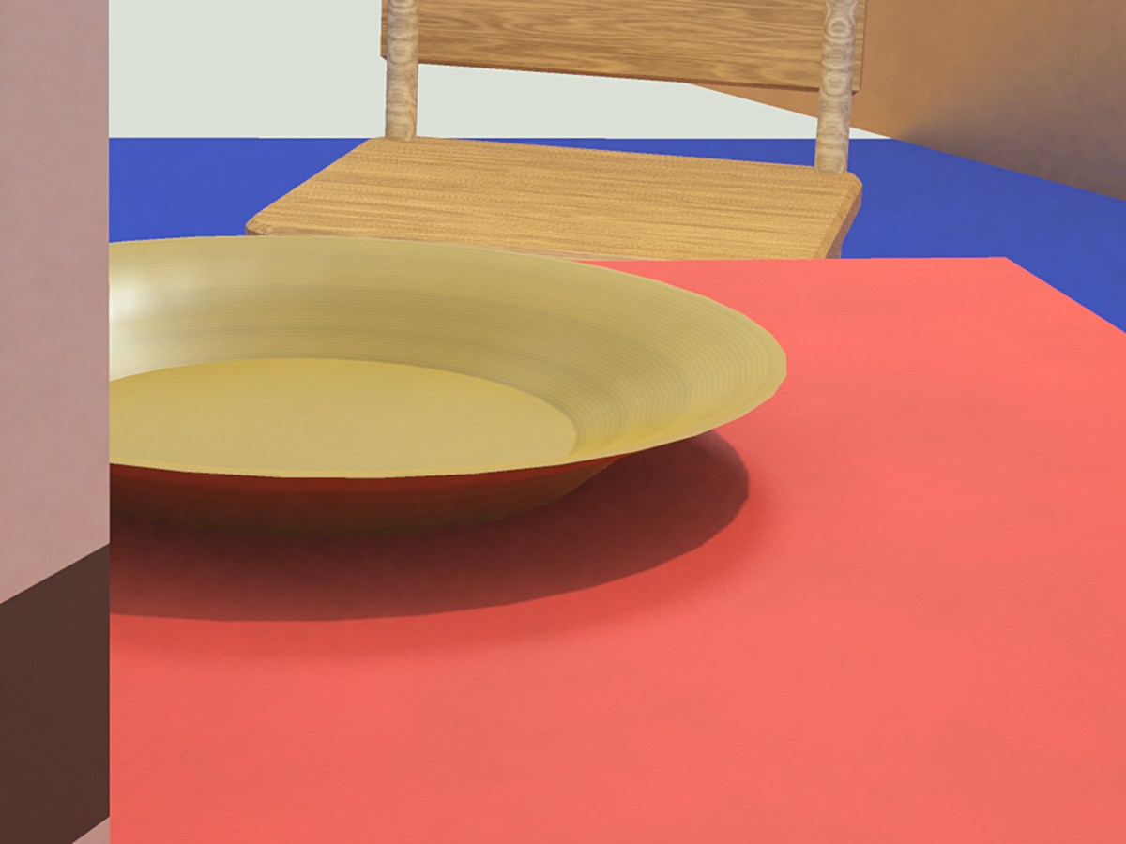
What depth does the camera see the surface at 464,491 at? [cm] 44.4 cm
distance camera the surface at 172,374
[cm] 52.4 cm
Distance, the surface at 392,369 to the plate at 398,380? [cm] 0.8 cm
